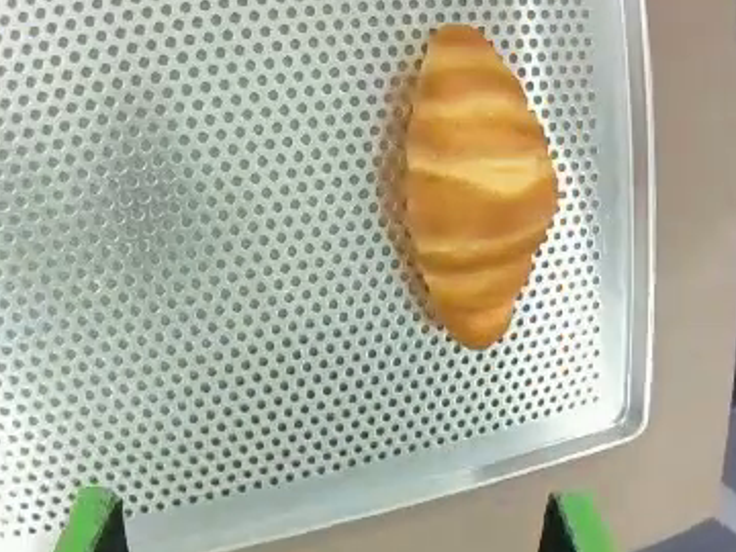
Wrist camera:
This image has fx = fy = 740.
The range from the camera to the spot at pixel (565, 328) is 0.387 m.
From the camera's viewpoint, the farther of the spot at pixel (418, 285) and the spot at pixel (1, 287) is the spot at pixel (418, 285).
Out of the spot at pixel (732, 54) and the spot at pixel (35, 356), closest to the camera is the spot at pixel (35, 356).
The image puts the spot at pixel (561, 156) at a depth of 0.363 m.
The segment joining the spot at pixel (732, 54) and the spot at pixel (561, 156) has a length of 0.137 m.
The camera is separated from the spot at pixel (97, 422) by 0.321 m.
